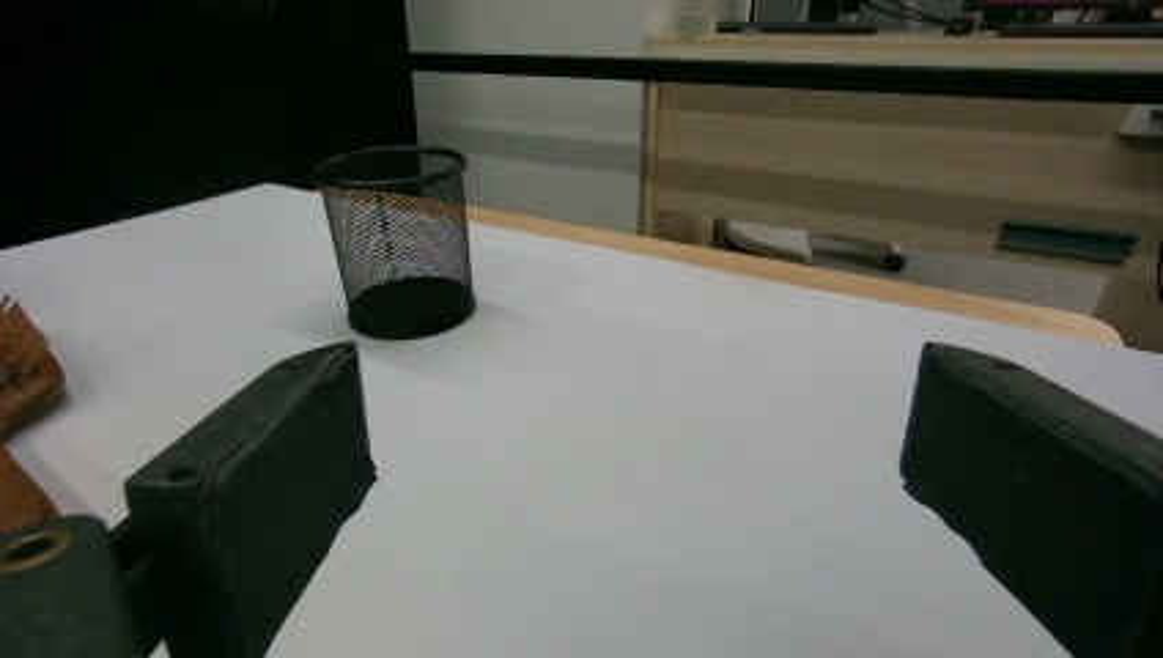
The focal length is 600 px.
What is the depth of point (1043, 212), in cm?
118.8
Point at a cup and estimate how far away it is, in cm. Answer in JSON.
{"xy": [390, 185], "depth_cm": 31.7}
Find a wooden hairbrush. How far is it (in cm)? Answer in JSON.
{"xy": [31, 368], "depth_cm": 29.5}
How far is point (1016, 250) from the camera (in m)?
1.243
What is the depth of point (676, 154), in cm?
152.3
